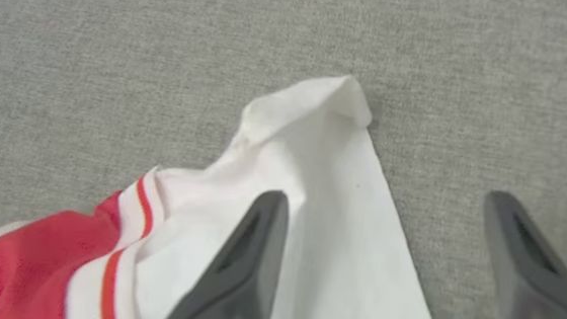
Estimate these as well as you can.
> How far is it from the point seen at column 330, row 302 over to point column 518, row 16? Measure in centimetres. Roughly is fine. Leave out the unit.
12
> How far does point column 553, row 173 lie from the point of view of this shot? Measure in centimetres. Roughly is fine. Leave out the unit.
14
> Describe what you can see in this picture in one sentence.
A piece of white fabric with a red section and red-and-white stripes lies on a grey woven surface, with two dark gripper fingers near the bottom.
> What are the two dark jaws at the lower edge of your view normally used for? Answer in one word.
Gripping
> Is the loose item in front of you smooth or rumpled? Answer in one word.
Rumpled
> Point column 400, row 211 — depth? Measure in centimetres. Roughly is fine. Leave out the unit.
15
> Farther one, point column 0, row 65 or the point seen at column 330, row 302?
point column 0, row 65
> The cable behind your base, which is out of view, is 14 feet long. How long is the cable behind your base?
The cable behind your base is 14 feet long.
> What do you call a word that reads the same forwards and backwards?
A palindrome
